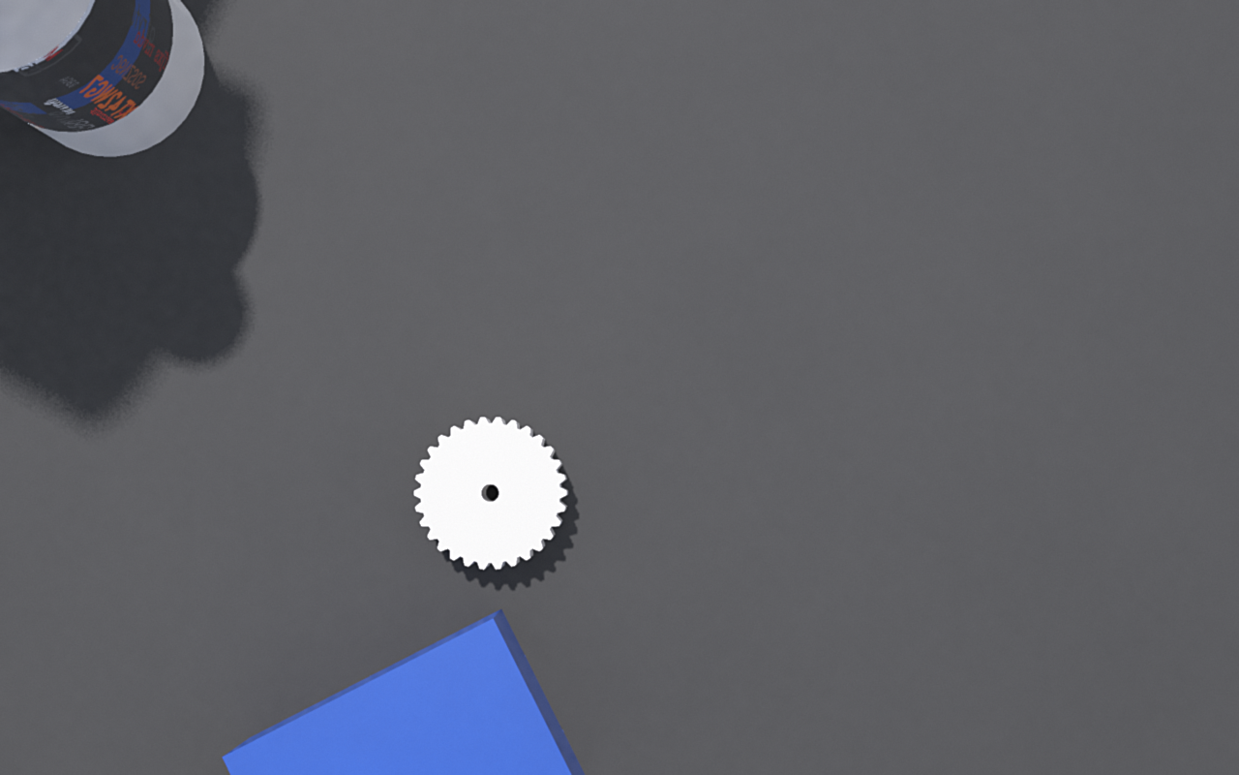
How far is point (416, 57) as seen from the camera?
1.862 feet

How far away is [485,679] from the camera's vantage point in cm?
51.8

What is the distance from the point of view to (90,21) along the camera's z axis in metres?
0.458

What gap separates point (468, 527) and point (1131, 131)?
0.245 meters

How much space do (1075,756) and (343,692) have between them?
229 mm

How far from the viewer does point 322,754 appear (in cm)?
51.7

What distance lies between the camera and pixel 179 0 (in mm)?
562

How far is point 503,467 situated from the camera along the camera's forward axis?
1.773ft

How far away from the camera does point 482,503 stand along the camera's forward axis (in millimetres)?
540

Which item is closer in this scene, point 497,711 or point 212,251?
point 497,711

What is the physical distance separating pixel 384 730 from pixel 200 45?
0.734ft

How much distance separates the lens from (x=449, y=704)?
1.700ft

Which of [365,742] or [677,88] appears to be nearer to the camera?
[365,742]

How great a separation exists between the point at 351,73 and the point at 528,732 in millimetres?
215

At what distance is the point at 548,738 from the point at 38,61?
23.4 cm

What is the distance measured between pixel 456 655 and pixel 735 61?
0.679 feet

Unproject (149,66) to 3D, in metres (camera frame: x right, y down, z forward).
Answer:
(-0.136, -0.093, 0.513)

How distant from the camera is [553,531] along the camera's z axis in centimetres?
55.7

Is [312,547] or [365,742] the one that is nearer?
[365,742]

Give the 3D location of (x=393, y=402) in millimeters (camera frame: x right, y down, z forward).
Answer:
(-72, 5, 562)

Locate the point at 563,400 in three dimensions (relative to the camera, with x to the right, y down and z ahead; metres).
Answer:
(-0.018, 0.004, 0.562)
